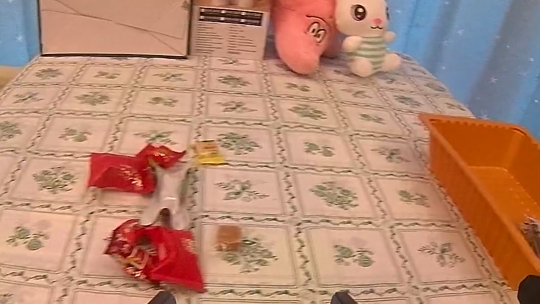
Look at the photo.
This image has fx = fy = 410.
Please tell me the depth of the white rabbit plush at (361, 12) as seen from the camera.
~64.8 cm
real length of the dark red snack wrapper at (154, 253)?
~7.4 cm
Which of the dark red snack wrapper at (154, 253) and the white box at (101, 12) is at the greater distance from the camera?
the white box
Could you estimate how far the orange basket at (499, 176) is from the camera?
~52.7 cm
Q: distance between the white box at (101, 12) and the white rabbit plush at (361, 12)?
~44.5 cm
